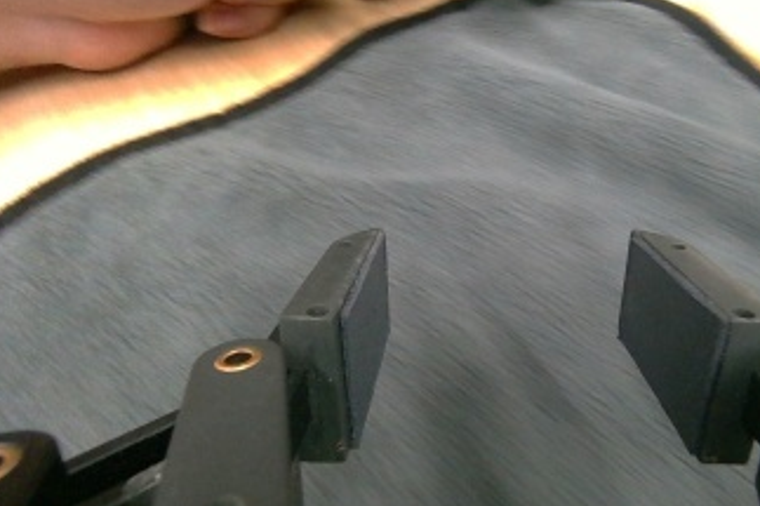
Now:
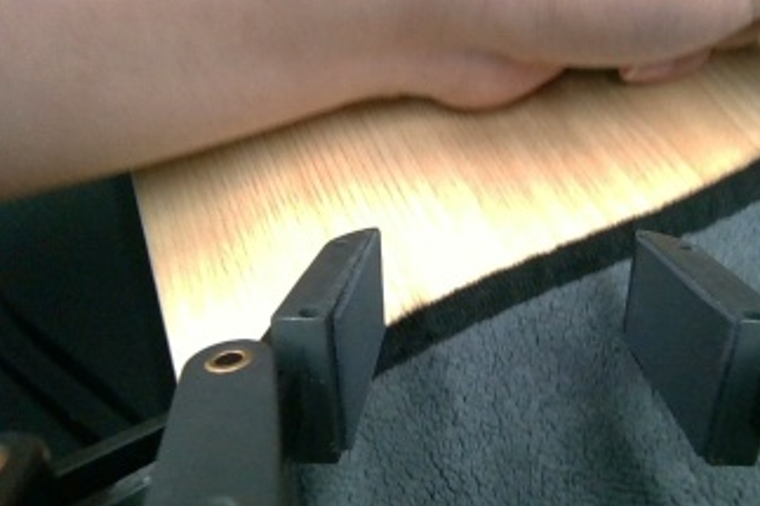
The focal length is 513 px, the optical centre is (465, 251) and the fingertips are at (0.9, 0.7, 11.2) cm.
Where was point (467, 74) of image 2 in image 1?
[58, 38]
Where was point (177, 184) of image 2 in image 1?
out of view
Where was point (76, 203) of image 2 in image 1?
out of view
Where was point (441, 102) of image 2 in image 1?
[70, 66]
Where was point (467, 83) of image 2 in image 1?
[66, 46]
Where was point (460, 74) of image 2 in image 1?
[53, 38]
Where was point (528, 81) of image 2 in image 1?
[122, 39]
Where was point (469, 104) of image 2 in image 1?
[92, 66]
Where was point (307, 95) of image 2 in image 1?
out of view
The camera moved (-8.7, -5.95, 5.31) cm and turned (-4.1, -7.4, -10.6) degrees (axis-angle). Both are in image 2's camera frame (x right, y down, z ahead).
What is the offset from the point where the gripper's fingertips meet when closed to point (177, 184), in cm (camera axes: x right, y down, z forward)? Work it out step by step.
In image 1: out of view, so can't triangulate
Depth by eye ≈ 12.9 cm
Right of the camera = (x − centre x) × depth ÷ focal length = (177 − 465) × 12.9 ÷ 513 = -7.2 cm
Down from the camera = (y − centre y) × depth ÷ focal length = (184 − 251) × 12.9 ÷ 513 = -1.7 cm
From the fingertips = (right, down, depth) − fingertips = (-7.2, -1.7, 12.9) − (0.9, 0.7, 11.2) = (-8.1, -2.4, 1.7) cm
If I closed now, would that point be between the fingertips? no
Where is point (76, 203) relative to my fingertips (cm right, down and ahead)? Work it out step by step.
In image 1: out of view, so can't triangulate
Depth by eye ≈ 18.3 cm
Right of the camera = (x − centre x) × depth ÷ focal length = (76 − 465) × 18.3 ÷ 513 = -13.9 cm
Down from the camera = (y − centre y) × depth ÷ focal length = (203 − 251) × 18.3 ÷ 513 = -1.7 cm
From the fingertips = (right, down, depth) − fingertips = (-13.9, -1.7, 18.3) − (0.9, 0.7, 11.2) = (-14.8, -2.4, 7.1) cm
If I closed now, would that point be between the fingertips? no
